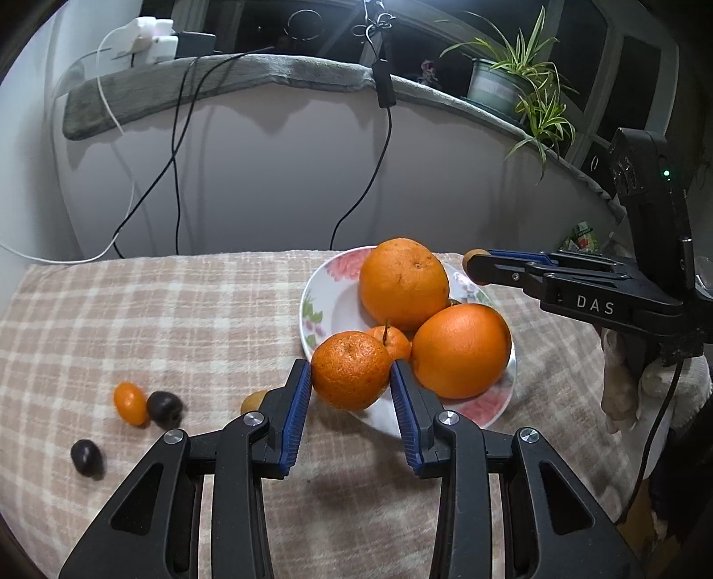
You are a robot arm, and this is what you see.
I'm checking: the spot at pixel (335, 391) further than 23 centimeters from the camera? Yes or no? No.
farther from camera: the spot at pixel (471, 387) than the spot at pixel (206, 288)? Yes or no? No.
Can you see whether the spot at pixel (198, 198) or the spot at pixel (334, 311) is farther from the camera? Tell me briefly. The spot at pixel (198, 198).
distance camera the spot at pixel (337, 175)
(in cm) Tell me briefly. Close to 37.2 centimeters.
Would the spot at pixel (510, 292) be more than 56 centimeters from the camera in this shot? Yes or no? No.
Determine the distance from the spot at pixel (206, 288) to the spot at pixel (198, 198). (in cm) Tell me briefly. Around 20.3 centimeters.
